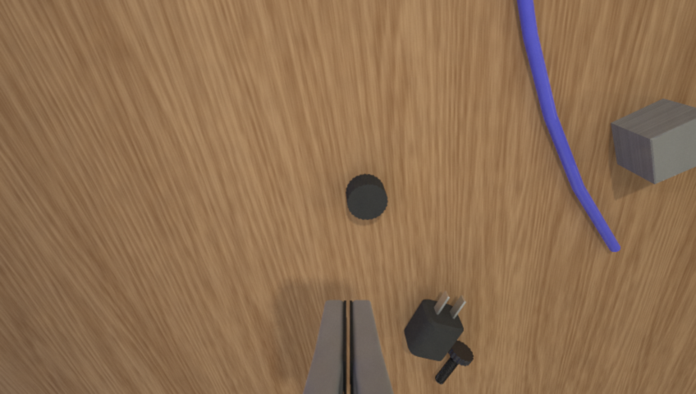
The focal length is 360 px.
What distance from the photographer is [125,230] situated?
21.6 cm

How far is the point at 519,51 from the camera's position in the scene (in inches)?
7.19

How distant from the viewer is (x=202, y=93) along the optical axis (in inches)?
7.17

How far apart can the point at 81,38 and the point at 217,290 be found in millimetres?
160

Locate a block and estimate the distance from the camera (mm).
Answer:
[657,140], 180 mm

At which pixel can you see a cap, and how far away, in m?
(366, 197), 0.201 m

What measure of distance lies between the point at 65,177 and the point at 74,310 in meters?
0.102

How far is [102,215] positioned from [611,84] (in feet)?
0.965

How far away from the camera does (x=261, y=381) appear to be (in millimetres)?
290

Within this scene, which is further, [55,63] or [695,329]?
[695,329]

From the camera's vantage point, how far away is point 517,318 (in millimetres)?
276

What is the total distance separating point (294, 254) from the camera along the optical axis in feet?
0.764

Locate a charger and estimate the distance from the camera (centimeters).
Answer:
[434, 327], 23.7 centimeters

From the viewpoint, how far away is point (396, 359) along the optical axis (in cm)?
28.9

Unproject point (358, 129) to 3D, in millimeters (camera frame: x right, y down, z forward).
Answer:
(6, -37, 196)

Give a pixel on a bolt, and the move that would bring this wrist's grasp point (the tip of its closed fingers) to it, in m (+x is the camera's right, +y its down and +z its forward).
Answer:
(456, 357), offset (0.081, 0.078, 0.150)

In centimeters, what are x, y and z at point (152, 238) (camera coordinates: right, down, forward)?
(-11.9, 2.5, 22.0)

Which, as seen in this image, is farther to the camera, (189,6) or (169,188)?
(169,188)

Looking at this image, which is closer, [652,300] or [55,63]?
[55,63]

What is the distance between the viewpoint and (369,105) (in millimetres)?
191

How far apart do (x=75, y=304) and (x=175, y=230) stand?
0.310ft
